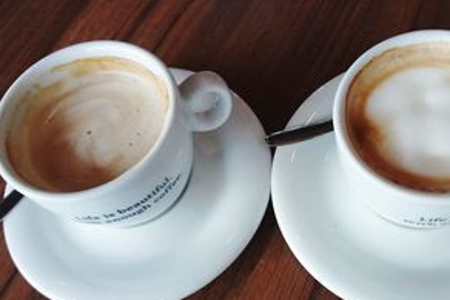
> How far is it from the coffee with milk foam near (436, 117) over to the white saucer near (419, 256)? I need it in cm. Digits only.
6.7
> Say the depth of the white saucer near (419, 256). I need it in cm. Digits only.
36.8
